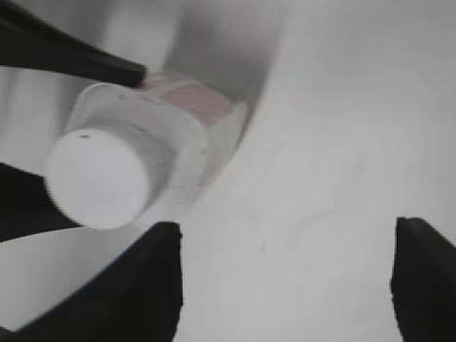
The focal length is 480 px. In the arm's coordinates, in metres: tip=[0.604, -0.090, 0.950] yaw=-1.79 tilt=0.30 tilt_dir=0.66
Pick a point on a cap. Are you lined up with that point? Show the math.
Cap: pixel (98, 178)
Spot straight below the gripper: (347, 136)
Gap right in the picture ≈ -0.076 m
Gap up in the picture ≈ 0.006 m, after correcting for the viewing angle (in raw pixels, the point is below the landing spot)
Picture right, in the arm's axes = (cos(yaw), sin(yaw)) = (cos(-1.79), sin(-1.79)) = (-0.217, -0.976)
Picture up, in the arm's axes = (-sin(yaw), cos(yaw)) = (0.976, -0.217)
Move = gap right × picture right + gap up × picture up = -0.076 × (-0.217, -0.976) + 0.006 × (0.976, -0.217) = (0.022, 0.073) m
Target = tip + move = (0.604, -0.090) + (0.022, 0.073) = (0.626, -0.017) m
Distance to move = √(0.022² + 0.073²) = 0.076 m
Lined up (within 0.02 m)? 0.076 ≥ 0.02, so no
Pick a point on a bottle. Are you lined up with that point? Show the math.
Bottle: pixel (187, 124)
Spot straight below the gripper: (347, 136)
Gap right in the picture ≈ -0.057 m
Gap up in the picture ≈ 0.020 m
Picture right, in the arm's axes = (cos(yaw), sin(yaw)) = (cos(-1.79), sin(-1.79)) = (-0.217, -0.976)
Picture up, in the arm's axes = (-sin(yaw), cos(yaw)) = (0.976, -0.217)
Move = gap right × picture right + gap up × picture up = -0.057 × (-0.217, -0.976) + 0.020 × (0.976, -0.217) = (0.032, 0.051) m
Target = tip + move = (0.604, -0.090) + (0.032, 0.051) = (0.636, -0.039) m
Distance to move = √(0.032² + 0.051²) = 0.060 m
Lined up (within 0.02 m)? 0.060 ≥ 0.02, so no
